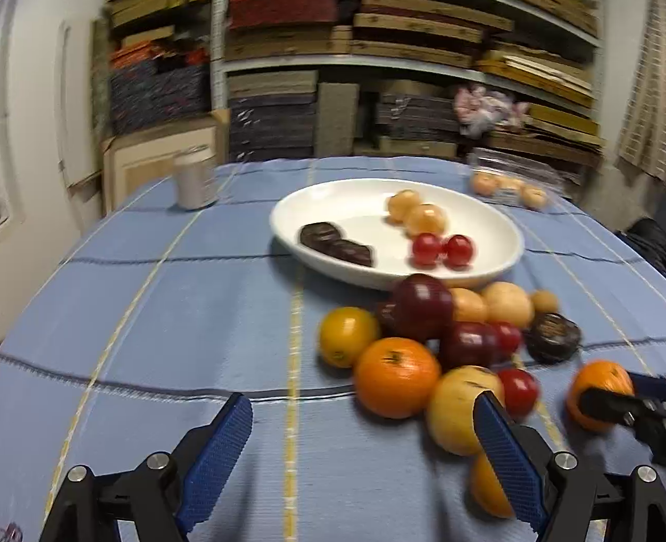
The camera's distance to the spot at column 211, row 374 comes out to 19.0 centimeters.
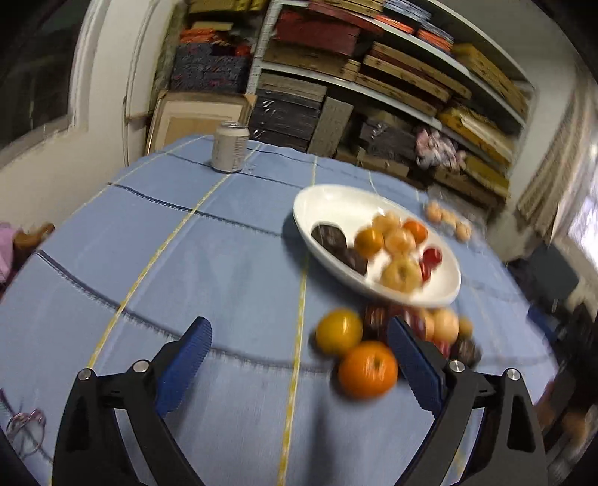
The camera's distance to the spot at column 361, row 316 comes out to 20.9 centimeters.
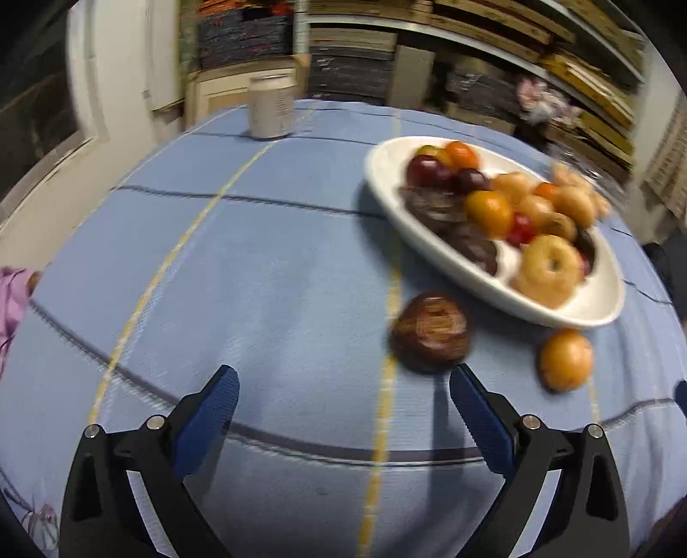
The camera's distance to the spot at column 504, row 152 comes out to 37.2 centimeters.
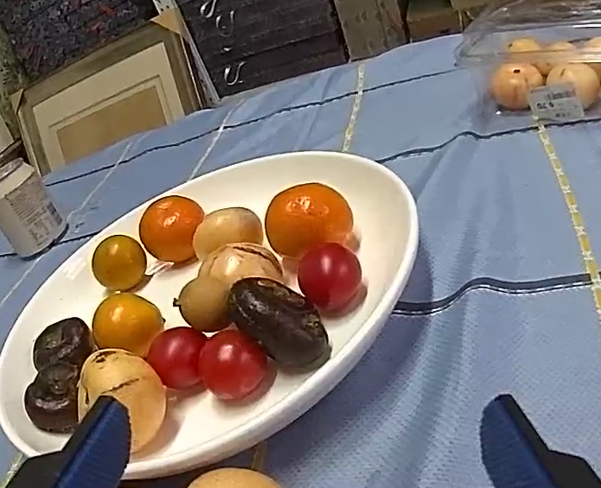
The camera's distance to the spot at column 431, row 296 comes out to 25.4 centimeters.
